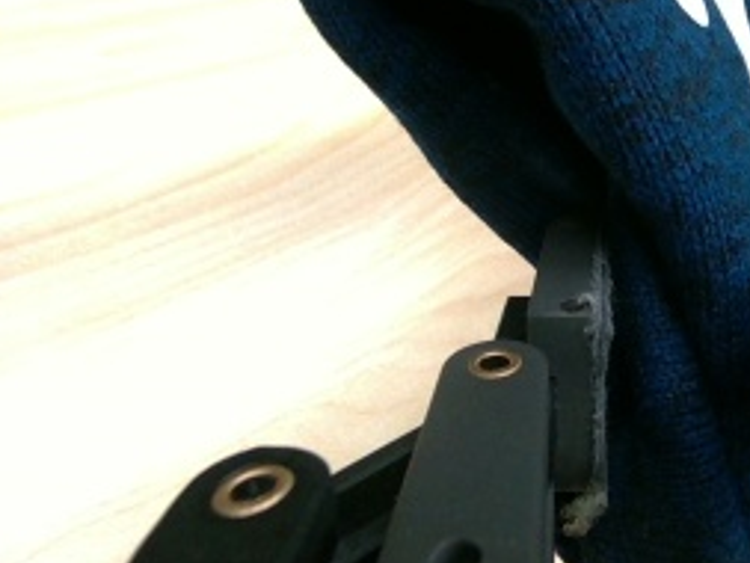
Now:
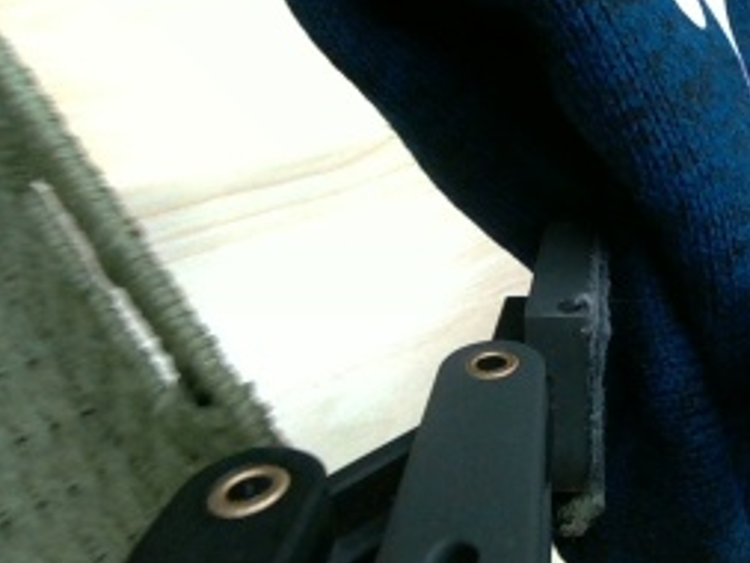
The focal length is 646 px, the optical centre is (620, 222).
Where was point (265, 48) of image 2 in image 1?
out of view
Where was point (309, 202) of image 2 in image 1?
[14, 252]
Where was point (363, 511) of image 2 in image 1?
on the gripper
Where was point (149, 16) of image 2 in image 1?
out of view
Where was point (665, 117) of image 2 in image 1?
moved
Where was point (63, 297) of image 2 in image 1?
out of view
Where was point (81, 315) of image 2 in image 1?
out of view
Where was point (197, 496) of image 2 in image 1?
on the gripper
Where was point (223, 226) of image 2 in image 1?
out of view
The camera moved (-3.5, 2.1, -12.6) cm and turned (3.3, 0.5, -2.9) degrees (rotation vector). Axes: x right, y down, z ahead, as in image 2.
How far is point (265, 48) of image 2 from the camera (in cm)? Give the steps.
In image 1: out of view, so can't triangulate
Depth ≈ 37.0 cm
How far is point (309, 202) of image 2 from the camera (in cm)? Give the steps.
In image 1: (14, 252)
Lens distortion: small
With the camera's turn undone = (14, 252) rotated by (-3.3, -0.5, 2.9) degrees = (0, 259)
Shift in x = 0 − 309 = -309 px
Pixels from centre = 0 − 620 = -620 px
Depth = (focal length × move right − pixels from centre × move ahead) / shift = (646 × (-3.5) − (-620) × (-12.6)) / (-309) = (-2261 − 7812) / (-309) = -10073 / (-309) = 32.6 cm
